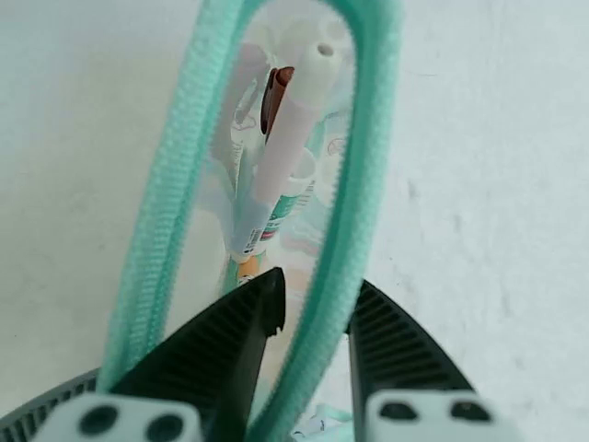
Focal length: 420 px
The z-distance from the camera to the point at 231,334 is 4.1 in.
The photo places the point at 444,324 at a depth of 10.6 in.
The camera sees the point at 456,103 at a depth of 10.0 in.
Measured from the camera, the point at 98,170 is 10.9 in away.
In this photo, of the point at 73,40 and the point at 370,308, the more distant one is the point at 73,40.
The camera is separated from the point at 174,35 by 10.4 in.
